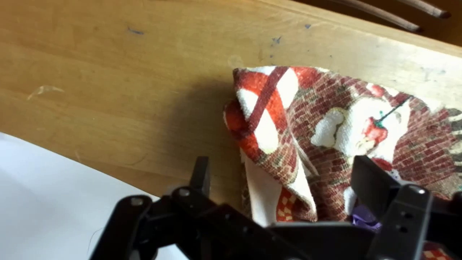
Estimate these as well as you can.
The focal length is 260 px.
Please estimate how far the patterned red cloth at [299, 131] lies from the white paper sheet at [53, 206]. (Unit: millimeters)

247mm

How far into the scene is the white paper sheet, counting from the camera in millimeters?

260mm

